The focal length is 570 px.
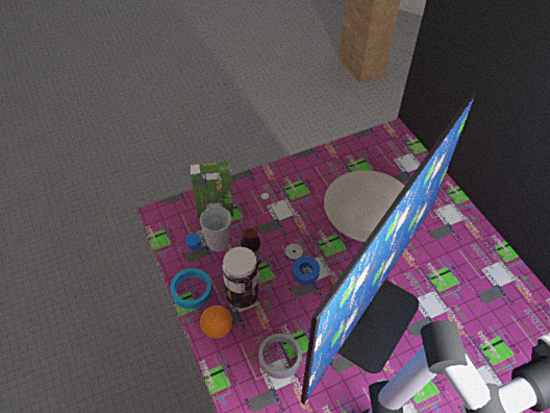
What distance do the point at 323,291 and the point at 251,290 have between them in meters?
0.186

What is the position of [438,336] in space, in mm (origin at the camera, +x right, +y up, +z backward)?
(231, -184, -816)

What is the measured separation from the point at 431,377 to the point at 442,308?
475 mm

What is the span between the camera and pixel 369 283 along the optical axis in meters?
1.038

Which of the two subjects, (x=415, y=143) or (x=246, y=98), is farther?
(x=246, y=98)

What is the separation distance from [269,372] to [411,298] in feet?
1.226

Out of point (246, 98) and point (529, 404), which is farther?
point (246, 98)

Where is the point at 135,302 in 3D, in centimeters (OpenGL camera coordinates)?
(-53.8, -37.2, -220.1)

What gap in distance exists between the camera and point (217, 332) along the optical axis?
4.012ft

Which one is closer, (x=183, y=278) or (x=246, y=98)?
(x=183, y=278)

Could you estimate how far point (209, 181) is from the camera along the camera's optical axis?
1.348 metres

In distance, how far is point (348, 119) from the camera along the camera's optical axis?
2.828 metres

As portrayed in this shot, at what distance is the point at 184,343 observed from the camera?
6.902 ft

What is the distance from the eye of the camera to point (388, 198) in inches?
59.22

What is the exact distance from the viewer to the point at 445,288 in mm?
1349

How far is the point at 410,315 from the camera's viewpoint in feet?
4.246

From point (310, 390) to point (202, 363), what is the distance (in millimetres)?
288

